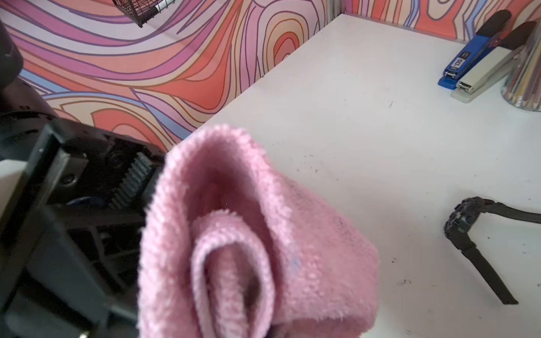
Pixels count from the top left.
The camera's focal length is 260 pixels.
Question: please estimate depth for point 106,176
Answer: Approximately 12.5 cm.

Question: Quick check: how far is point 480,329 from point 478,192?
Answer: Approximately 17.7 cm.

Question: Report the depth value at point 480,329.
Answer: Approximately 31.1 cm.

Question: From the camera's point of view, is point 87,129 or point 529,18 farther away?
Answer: Point 529,18.

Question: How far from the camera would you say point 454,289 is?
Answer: Approximately 33.8 cm.

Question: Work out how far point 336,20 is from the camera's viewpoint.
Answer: Approximately 76.0 cm.

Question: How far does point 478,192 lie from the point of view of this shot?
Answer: Approximately 40.1 cm.

